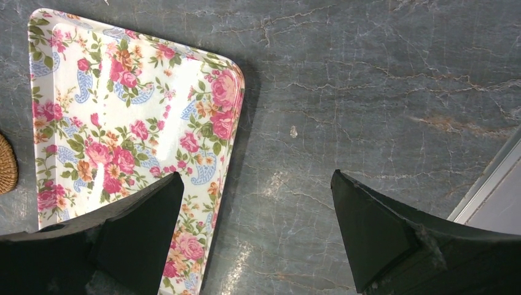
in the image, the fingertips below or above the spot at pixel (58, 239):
above
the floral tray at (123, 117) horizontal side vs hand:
left
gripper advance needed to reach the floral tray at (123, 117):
108 mm
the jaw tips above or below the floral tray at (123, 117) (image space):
below
